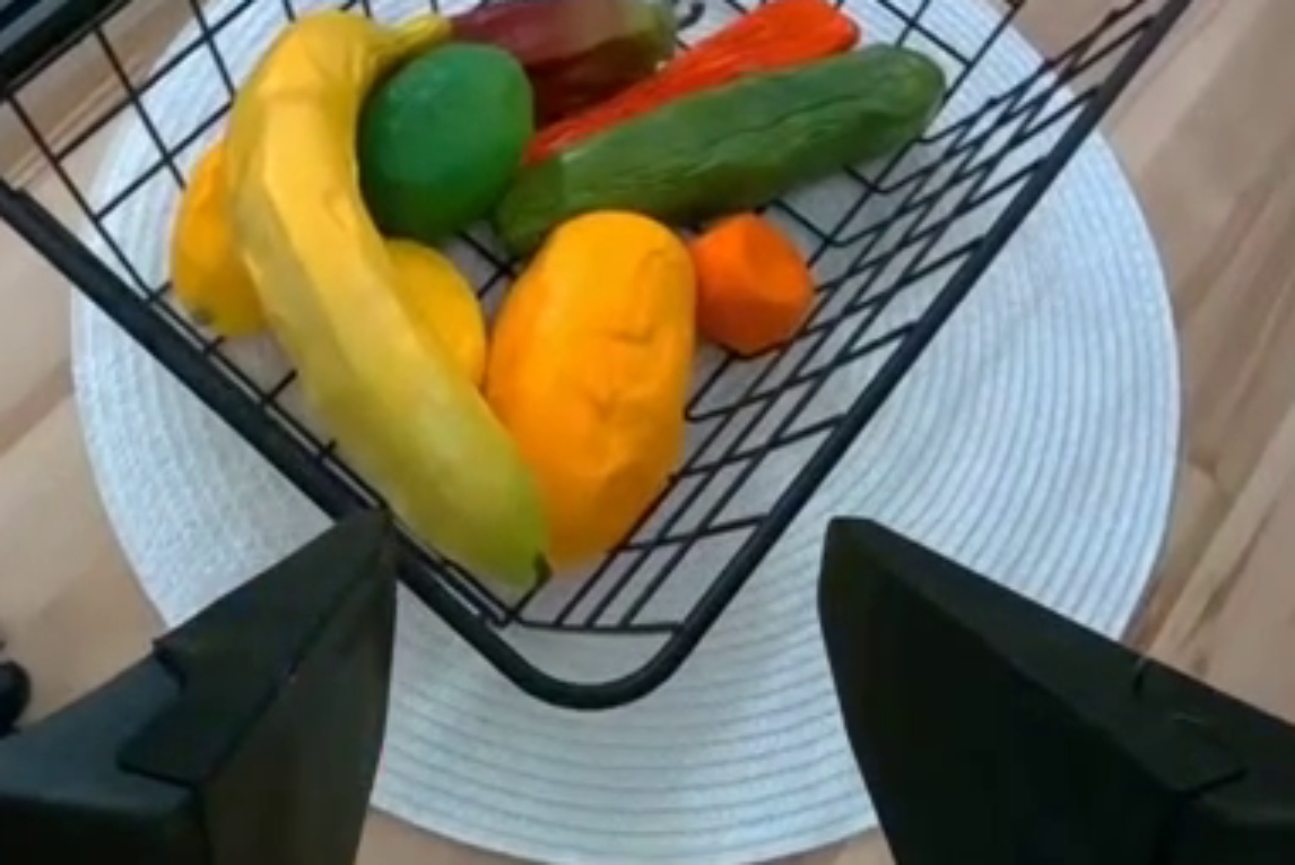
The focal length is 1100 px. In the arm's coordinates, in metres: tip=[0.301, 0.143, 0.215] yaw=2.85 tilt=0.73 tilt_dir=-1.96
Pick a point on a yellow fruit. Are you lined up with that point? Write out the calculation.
Yellow fruit: pixel (594, 330)
Where the gripper would land if lowered straight down: (501, 732)
Error right in the picture ≈ 0.022 m
Error up in the picture ≈ 0.103 m
Picture right, in the arm's axes = (cos(yaw), sin(yaw)) = (cos(2.85), sin(2.85)) = (-0.958, 0.287)
Picture up, in the arm's axes = (-sin(yaw), cos(yaw)) = (-0.287, -0.958)
Move = error right · picture right + error up · picture up = 0.022 · (-0.958, 0.287) + 0.103 · (-0.287, -0.958) = (-0.051, -0.092) m
Target = tip + move = (0.301, 0.143) + (-0.051, -0.092) = (0.250, 0.051) m
Distance to move = √((-0.051)² + (-0.092)²) = 0.105 m
Lined up (within 0.02 m)? 0.105 ≥ 0.02, so no
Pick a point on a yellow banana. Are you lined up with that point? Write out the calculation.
Yellow banana: pixel (411, 422)
Where the gripper would land if lowered straight down: (501, 732)
Error right in the picture ≈ -0.027 m
Error up in the picture ≈ 0.069 m
Picture right, in the arm's axes = (cos(yaw), sin(yaw)) = (cos(2.85), sin(2.85)) = (-0.958, 0.287)
Picture up, in the arm's axes = (-sin(yaw), cos(yaw)) = (-0.287, -0.958)
Move = error right · picture right + error up · picture up = -0.027 · (-0.958, 0.287) + 0.069 · (-0.287, -0.958) = (0.006, -0.074) m
Target = tip + move = (0.301, 0.143) + (0.006, -0.074) = (0.307, 0.069) m
Distance to move = √(0.006² + (-0.074)²) = 0.074 m
Lined up (within 0.02 m)? 0.074 ≥ 0.02, so no
